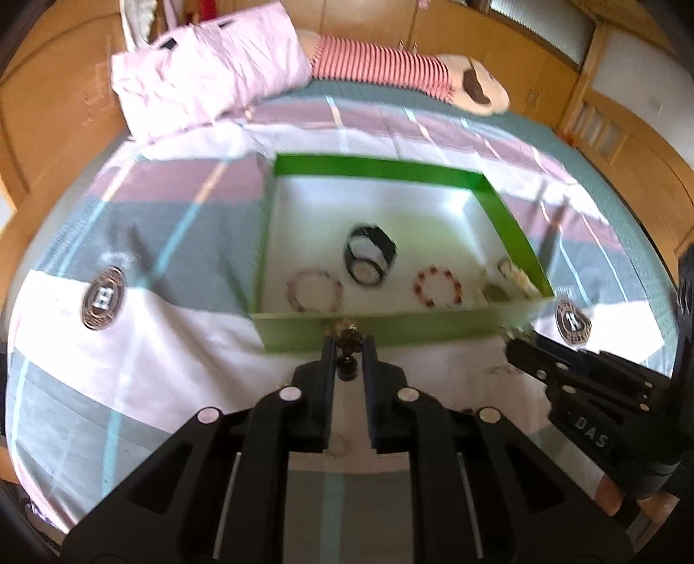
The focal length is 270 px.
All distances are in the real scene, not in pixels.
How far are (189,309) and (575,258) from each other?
60.4cm

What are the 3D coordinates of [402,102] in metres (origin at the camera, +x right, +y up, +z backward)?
(0.170, 0.536, -0.686)

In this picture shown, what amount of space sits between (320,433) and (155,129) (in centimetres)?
60.9

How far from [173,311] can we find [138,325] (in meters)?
0.046

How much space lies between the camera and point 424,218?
13.70 inches

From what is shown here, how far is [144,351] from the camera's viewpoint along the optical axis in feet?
0.643

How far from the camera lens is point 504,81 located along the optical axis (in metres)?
0.916

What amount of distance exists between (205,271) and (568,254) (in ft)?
1.883

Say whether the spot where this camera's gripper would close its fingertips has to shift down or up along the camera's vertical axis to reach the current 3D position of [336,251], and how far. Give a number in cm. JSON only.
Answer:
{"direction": "up", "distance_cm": 6.2}

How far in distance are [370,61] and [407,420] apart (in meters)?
1.040

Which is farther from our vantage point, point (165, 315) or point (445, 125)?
point (445, 125)

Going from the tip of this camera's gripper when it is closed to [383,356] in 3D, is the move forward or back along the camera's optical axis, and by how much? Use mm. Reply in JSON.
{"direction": "forward", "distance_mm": 101}

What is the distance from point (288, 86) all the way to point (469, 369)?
764 mm

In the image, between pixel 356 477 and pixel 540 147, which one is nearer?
pixel 356 477

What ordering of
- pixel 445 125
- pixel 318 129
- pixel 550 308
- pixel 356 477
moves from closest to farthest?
pixel 356 477 → pixel 550 308 → pixel 318 129 → pixel 445 125

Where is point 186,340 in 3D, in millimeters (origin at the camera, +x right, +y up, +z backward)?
(-148, -59, -210)

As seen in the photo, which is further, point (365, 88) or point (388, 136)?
point (365, 88)

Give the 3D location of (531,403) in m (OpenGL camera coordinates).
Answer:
(0.197, -0.136, -0.212)

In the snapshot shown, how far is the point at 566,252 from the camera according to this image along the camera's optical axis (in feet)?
1.215

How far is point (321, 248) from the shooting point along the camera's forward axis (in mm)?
295

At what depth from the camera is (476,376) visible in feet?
0.748

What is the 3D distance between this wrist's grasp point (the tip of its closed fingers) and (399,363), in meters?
0.118

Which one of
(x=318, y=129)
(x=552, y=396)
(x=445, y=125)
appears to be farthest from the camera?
(x=445, y=125)

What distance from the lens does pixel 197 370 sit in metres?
0.197

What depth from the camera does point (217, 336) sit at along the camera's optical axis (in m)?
0.221

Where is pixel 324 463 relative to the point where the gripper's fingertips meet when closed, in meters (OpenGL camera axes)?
(-0.017, -0.113, -0.041)

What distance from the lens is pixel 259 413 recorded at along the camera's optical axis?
0.220 ft
